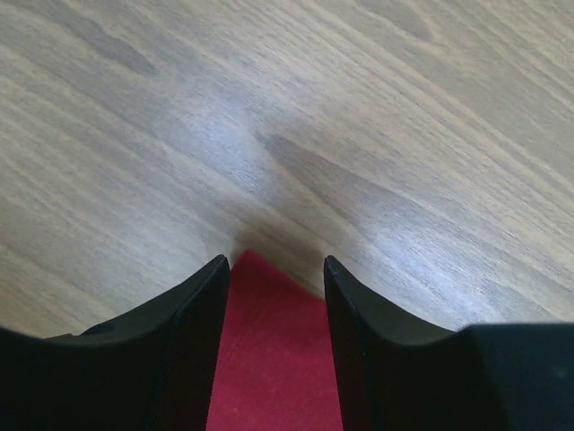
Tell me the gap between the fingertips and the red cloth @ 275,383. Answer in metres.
0.064

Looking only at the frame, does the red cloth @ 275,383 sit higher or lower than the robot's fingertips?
lower

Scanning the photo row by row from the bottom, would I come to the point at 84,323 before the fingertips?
yes

